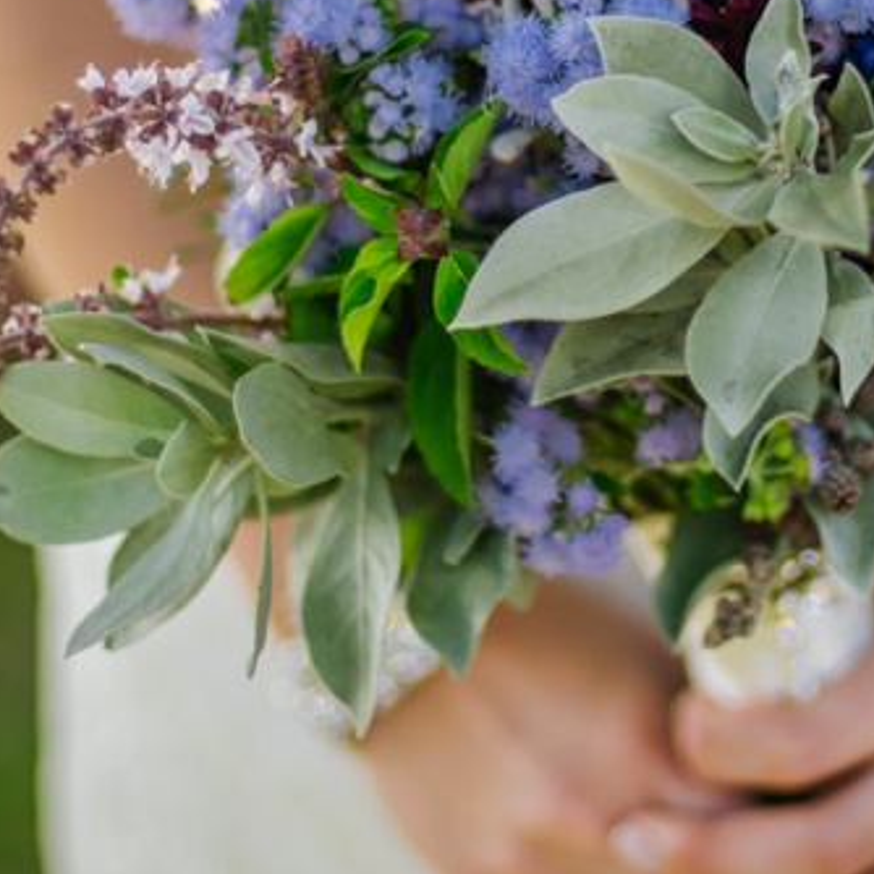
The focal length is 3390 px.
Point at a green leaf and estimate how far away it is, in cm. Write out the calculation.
Location: (582, 260)
Edge pixels: (461, 307), (718, 226)
Size in pixels = √((718 - 461)² + (307 - 226)²) = 269 px
True size ≈ 5.7 cm
Depth = focal length × true size / size in pixels = 3390 × 5.7 / 269 = 71.8 cm
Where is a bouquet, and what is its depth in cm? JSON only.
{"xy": [629, 66], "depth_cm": 72.4}
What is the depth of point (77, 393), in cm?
76.2
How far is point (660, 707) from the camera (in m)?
0.967
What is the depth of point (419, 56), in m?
0.778
